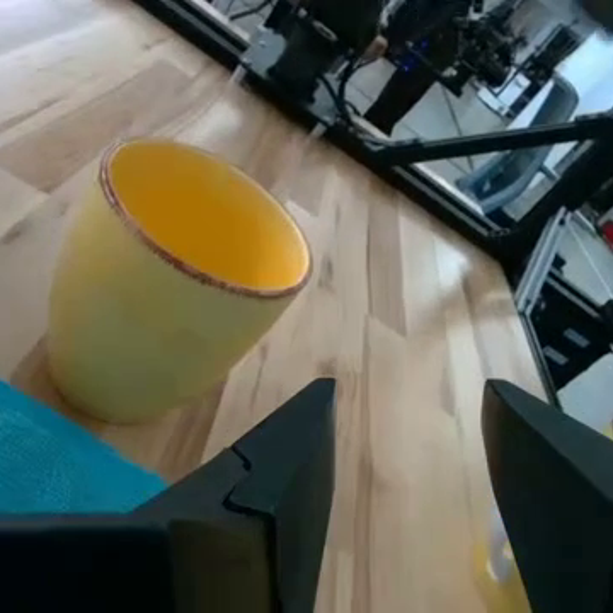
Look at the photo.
[request] If this picture were projected onto a translucent screen, which side would the mug be on for someone watching from behind it: right or left? Format: JSON
[reply] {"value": "right"}
[request] Are both of these false from the camera's view: 'the mug is left of the gripper' and 'the gripper is right of the mug'? Format: JSON
[reply] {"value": "no"}
